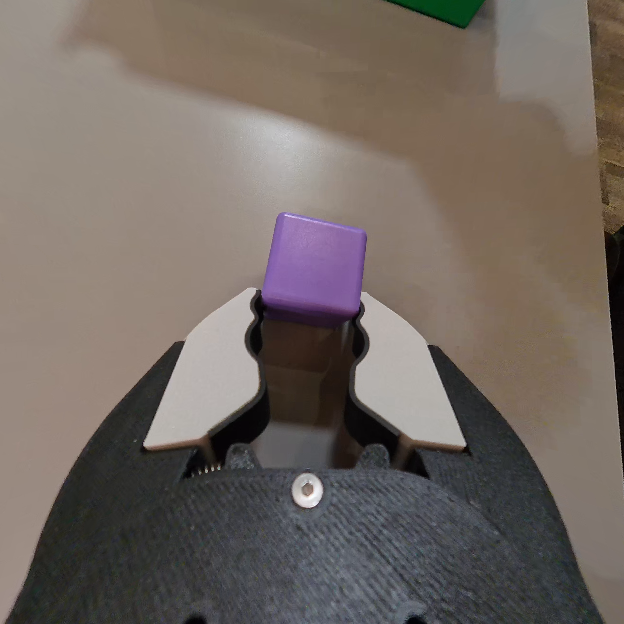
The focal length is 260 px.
Compare the depth of pixel (2, 381) and pixel (119, 33); which is closer to the camera? Answer: pixel (2, 381)
Out of pixel (491, 228) and pixel (236, 220), which one is the farther away? Answer: pixel (491, 228)
How far from the camera would you say pixel (298, 380) is, in cm? Digits only. Answer: 14.1
Next, the distance between pixel (236, 220) and pixel (298, 380). Report lengths in cm. Digits only. Answer: 9.9
What depth does the camera see pixel (179, 338) at, in cm? Digits only. Answer: 13.5
